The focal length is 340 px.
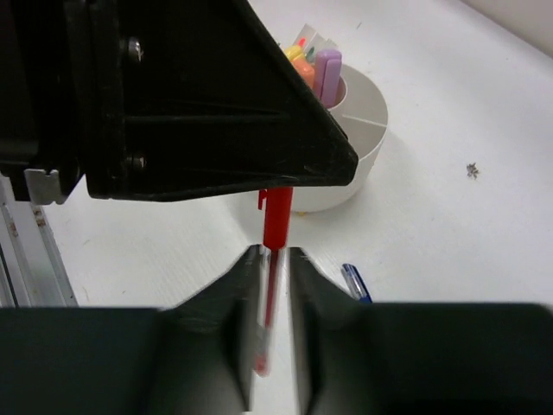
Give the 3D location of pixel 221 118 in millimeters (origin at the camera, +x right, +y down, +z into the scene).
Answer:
(-15, -25, 97)

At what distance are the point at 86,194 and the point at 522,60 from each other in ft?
2.027

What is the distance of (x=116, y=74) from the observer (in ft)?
0.255

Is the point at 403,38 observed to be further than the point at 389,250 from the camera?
Yes

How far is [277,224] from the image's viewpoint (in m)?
0.137

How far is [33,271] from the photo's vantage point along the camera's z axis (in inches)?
13.24

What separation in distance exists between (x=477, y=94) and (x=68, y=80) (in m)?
0.515

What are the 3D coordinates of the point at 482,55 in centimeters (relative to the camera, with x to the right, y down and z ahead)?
(30.9, -22.2, 49.7)

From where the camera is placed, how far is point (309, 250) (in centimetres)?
34.6

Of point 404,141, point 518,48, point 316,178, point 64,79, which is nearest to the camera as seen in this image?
point 64,79

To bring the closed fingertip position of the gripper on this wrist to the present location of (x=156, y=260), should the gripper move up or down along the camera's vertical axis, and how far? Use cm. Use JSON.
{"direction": "down", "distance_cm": 3.4}

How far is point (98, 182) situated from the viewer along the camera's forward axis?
9.1 centimetres

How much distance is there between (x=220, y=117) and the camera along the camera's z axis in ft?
0.318

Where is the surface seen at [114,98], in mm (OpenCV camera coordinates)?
(-38, -25, 80)

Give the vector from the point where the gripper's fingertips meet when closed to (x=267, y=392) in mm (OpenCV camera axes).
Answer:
(-5, 135, 133)

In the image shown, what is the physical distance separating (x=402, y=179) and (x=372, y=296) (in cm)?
14.5

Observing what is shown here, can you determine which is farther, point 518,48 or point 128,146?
point 518,48

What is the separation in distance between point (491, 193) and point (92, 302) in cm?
43.4

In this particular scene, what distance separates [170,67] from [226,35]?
0.017 metres

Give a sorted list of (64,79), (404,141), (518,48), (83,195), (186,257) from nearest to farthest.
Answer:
(64,79) < (186,257) < (83,195) < (404,141) < (518,48)

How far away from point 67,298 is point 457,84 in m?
0.540

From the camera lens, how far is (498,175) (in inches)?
15.46

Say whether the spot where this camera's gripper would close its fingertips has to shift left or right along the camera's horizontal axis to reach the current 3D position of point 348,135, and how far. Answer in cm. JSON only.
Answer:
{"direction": "right", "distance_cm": 7.0}

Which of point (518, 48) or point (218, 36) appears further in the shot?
point (518, 48)

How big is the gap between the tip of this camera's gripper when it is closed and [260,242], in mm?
202

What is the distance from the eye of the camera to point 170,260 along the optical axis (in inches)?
13.35

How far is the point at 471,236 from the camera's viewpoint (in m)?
0.354
